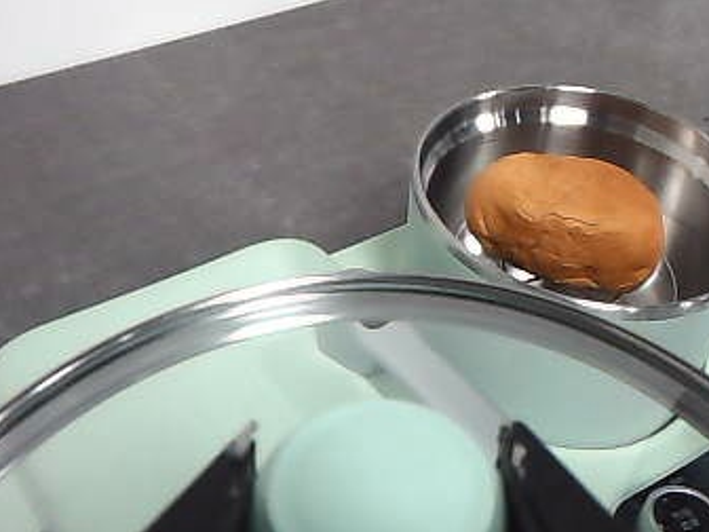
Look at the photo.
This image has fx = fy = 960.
Can you tell how far the orange-brown potato near column 564, row 218 is from the camera? Roughly is fine. -> roughly 42 centimeters
For pixel column 87, row 482 and pixel column 260, row 511, how much farther from the camera is the first? Roughly is fine. -> roughly 26 centimeters
Of pixel column 334, row 5 and pixel column 435, row 214, is the latter farther from the camera? True or false? -> false
What distance is pixel column 17, row 77 from the camera at? Roughly is fine. -> roughly 71 centimeters
is pixel column 463, row 476 further away than 30 centimeters from cam
True or false? -> false
How far away does pixel column 129, row 43 sit from the point where this was shot? Roughly is fine. -> roughly 74 centimeters
